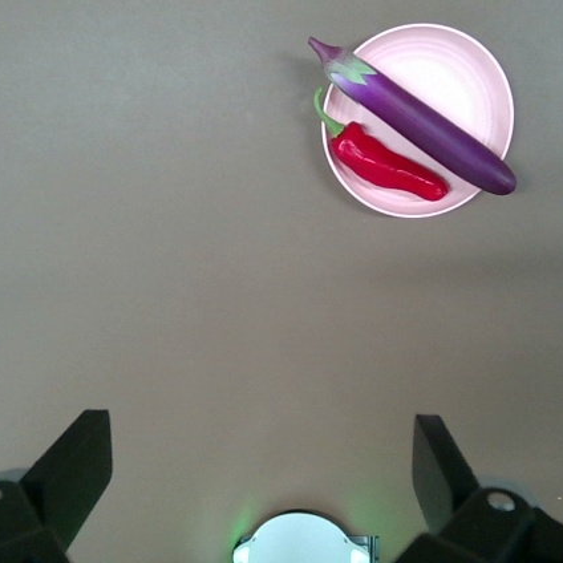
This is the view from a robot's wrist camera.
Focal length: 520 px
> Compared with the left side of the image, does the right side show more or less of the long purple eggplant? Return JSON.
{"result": "more"}
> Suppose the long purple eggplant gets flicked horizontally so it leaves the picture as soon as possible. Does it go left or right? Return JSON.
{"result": "right"}
